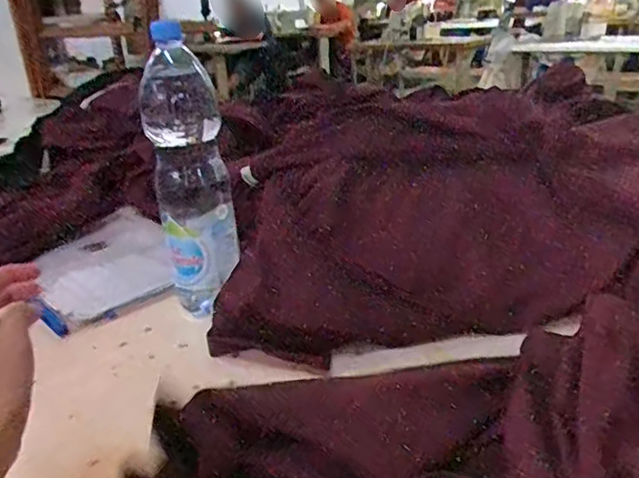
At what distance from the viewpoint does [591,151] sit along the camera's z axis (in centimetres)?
78.4

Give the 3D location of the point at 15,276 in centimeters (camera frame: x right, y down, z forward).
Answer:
(-21.1, 2.6, 41.0)

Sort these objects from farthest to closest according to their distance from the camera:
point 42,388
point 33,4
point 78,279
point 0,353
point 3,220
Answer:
point 33,4
point 3,220
point 78,279
point 42,388
point 0,353

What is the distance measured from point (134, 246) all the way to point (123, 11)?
6.908 feet

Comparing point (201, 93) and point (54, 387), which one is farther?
point (201, 93)

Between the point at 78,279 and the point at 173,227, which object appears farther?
the point at 78,279

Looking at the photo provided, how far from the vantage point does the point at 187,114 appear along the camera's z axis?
65.8 cm

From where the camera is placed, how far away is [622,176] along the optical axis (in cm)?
76.2

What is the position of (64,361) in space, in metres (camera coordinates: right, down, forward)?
(-0.277, 0.133, 0.642)

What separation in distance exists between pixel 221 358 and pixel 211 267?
0.116m

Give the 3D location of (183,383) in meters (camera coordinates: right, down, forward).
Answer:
(-0.144, 0.152, 0.623)

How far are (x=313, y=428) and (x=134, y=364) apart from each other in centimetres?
29.8

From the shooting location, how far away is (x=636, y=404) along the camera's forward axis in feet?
1.311

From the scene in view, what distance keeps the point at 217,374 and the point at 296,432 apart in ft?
0.752

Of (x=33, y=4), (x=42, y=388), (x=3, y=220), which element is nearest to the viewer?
(x=42, y=388)

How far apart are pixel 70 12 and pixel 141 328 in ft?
6.971

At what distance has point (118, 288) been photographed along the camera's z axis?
0.863 meters

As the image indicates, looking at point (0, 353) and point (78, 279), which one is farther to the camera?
point (78, 279)

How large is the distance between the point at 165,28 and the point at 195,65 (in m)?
0.055

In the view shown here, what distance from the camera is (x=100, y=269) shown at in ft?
2.710

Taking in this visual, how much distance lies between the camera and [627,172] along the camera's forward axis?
2.508 ft

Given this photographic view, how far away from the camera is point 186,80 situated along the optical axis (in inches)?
25.48

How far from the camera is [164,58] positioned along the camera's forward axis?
62.6 centimetres
